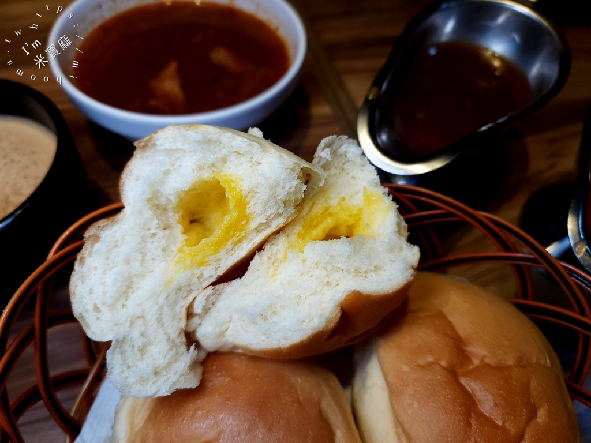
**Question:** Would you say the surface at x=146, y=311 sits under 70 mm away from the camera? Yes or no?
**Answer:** No

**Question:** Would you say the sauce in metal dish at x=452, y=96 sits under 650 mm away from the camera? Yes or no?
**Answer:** Yes

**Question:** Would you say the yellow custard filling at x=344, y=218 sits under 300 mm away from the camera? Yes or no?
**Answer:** Yes

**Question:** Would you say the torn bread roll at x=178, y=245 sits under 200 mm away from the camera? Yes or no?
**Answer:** Yes

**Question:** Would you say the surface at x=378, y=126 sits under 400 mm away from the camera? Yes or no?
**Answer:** Yes

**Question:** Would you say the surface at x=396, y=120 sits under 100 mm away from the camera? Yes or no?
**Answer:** No

